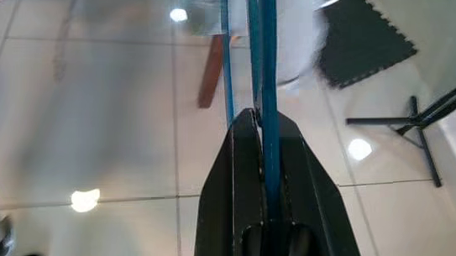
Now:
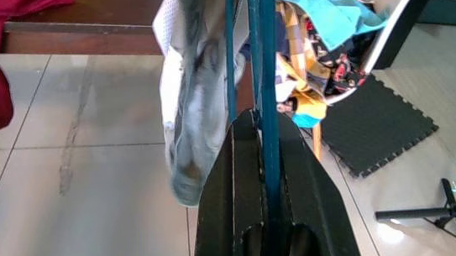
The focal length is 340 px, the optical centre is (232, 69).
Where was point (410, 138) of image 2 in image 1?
[389, 58]
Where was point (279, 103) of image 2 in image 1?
hidden
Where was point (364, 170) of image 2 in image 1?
[342, 83]
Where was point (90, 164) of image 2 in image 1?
[82, 57]
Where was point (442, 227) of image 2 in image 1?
[403, 134]
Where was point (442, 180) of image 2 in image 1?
[412, 98]
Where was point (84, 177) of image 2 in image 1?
[77, 68]
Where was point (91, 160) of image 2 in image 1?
[84, 54]
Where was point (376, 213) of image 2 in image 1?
[347, 119]
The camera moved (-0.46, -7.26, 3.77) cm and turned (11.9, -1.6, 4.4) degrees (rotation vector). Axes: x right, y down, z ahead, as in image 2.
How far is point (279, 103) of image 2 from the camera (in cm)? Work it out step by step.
Match in image 1: hidden, so can't triangulate
Depth by eye ≈ 80.2 cm
